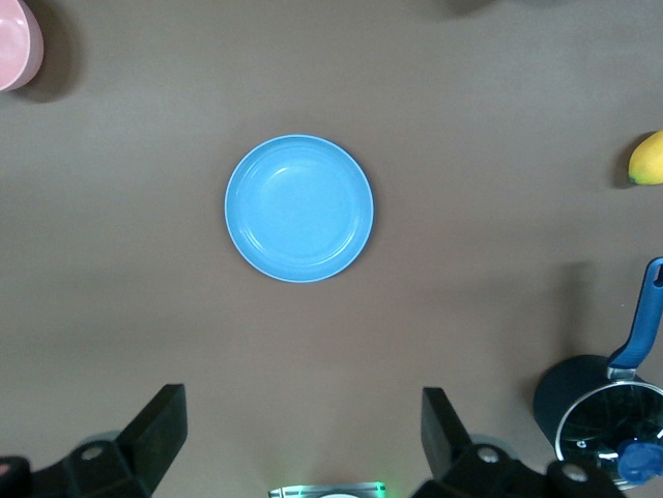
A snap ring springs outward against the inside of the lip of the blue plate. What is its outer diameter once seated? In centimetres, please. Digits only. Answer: 19
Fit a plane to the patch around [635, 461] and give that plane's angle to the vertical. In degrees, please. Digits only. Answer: 81
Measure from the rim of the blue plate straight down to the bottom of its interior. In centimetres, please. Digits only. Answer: 1
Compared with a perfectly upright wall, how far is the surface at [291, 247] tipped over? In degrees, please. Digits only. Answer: 89
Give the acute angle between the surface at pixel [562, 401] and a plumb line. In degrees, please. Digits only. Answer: 5
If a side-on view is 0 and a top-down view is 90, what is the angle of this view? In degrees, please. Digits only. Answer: 76
